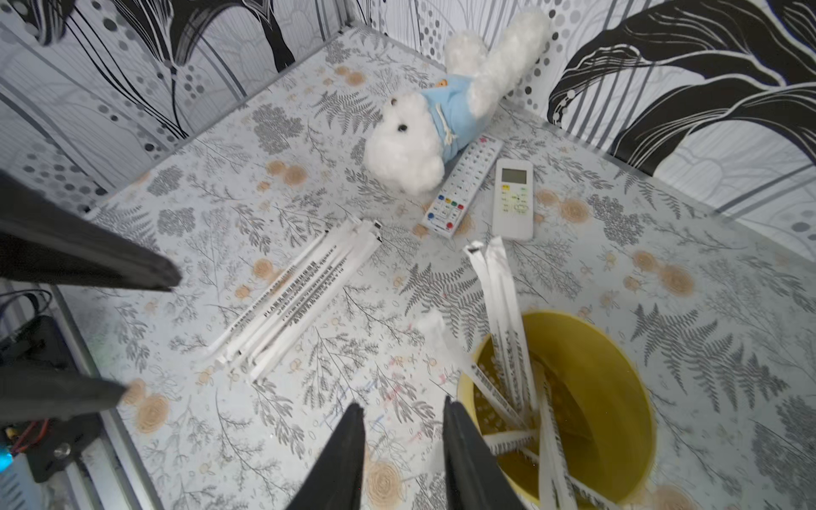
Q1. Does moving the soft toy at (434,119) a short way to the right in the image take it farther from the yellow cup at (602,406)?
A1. no

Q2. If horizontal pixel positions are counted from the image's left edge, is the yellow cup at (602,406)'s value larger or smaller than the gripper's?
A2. larger

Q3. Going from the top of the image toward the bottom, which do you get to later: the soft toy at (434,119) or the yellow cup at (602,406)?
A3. the yellow cup

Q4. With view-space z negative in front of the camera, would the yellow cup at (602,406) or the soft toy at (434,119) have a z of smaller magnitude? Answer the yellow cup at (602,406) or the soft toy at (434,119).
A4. the yellow cup

